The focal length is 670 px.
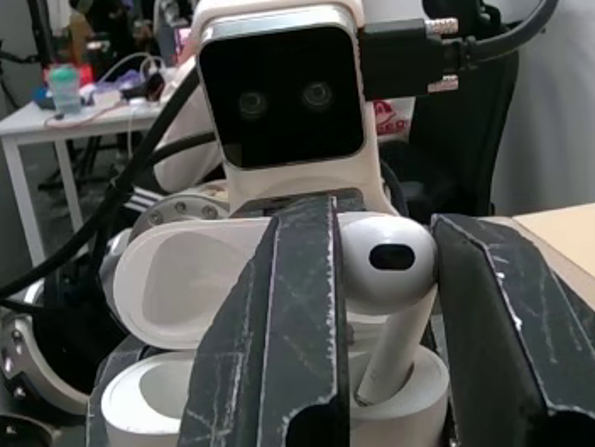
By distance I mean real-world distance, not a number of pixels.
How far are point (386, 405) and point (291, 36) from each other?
9.3 centimetres

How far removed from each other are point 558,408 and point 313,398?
0.073 feet

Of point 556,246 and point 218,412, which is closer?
point 218,412

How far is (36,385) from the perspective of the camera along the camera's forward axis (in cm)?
28.7

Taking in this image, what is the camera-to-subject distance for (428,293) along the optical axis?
0.324ft

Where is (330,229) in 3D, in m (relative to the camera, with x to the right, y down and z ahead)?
(0.004, 0.001, 0.084)

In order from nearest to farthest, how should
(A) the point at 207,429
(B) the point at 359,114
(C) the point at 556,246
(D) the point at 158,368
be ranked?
(A) the point at 207,429 → (D) the point at 158,368 → (B) the point at 359,114 → (C) the point at 556,246

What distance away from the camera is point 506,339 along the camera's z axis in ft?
0.219

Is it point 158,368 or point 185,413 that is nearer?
point 185,413

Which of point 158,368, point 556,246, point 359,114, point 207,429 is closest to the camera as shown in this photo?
point 207,429

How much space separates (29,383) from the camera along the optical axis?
0.287m

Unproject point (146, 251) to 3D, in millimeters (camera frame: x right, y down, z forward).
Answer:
(-27, 5, 124)

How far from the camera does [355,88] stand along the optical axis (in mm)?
173

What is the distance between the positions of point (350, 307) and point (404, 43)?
0.103 m

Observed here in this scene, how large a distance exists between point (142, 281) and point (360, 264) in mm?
47

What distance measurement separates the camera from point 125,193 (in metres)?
0.256

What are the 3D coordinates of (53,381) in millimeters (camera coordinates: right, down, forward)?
(-101, 65, 286)

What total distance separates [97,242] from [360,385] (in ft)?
0.614

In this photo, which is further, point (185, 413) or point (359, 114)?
point (359, 114)

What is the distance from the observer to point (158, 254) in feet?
0.407

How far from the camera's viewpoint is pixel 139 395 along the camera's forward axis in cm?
11.7

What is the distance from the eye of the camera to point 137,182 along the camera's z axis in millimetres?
279

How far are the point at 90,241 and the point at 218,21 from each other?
0.140 meters
